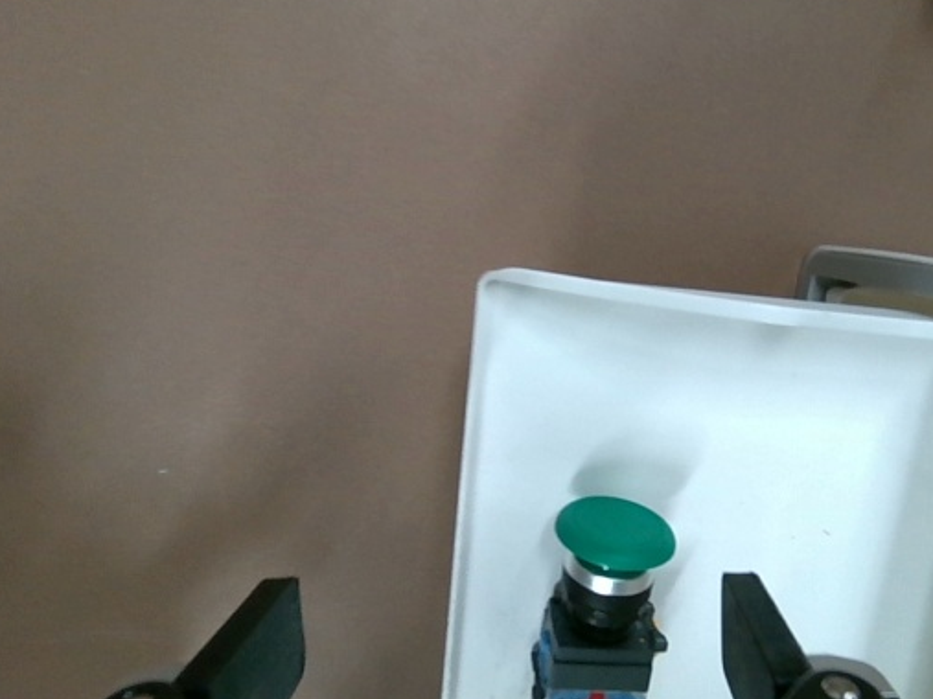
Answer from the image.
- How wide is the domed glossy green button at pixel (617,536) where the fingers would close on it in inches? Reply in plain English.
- That'd be about 1.5 inches.
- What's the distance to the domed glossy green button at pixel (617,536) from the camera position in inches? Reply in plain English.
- The depth is 8.8 inches.
